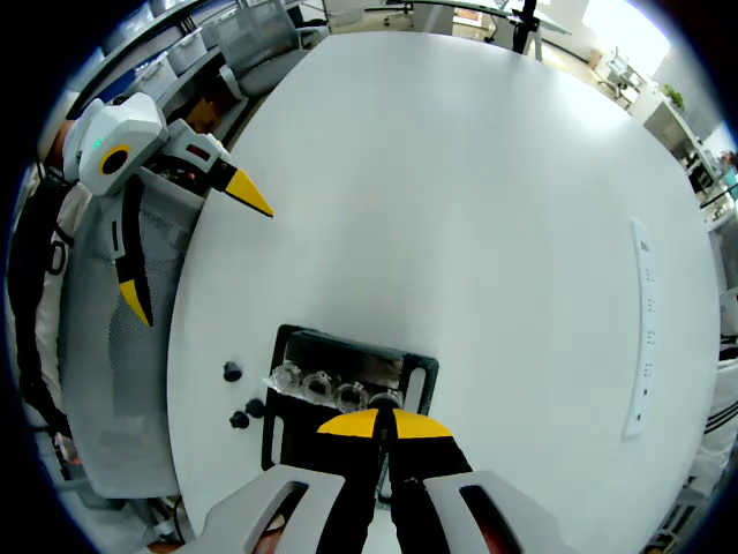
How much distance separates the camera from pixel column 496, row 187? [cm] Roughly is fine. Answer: 21
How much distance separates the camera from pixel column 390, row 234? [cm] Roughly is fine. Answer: 21
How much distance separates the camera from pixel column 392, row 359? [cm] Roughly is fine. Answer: 15
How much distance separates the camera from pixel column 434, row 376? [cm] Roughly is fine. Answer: 18
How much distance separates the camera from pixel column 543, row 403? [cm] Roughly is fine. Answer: 17
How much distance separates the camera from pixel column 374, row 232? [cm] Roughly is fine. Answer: 21
